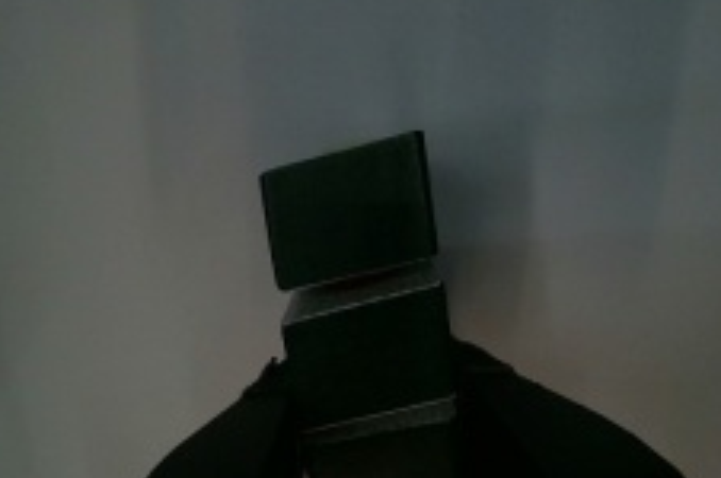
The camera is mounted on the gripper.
[request] Tell me the distance between the camera and the sushi. In mm, please. Reply in plain English.
[reply] The depth is 104 mm.
